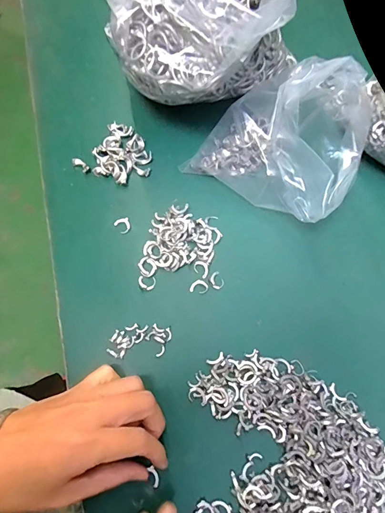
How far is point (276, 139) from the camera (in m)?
0.241
